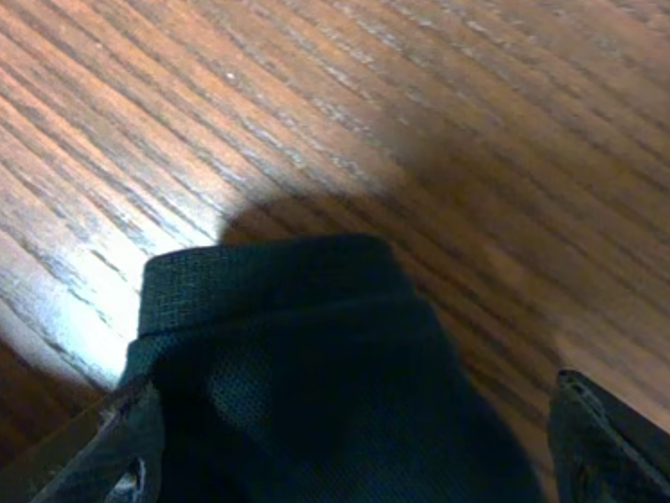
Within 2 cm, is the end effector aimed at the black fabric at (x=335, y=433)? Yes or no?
yes
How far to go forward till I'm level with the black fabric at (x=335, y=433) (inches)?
approx. 0.2 in
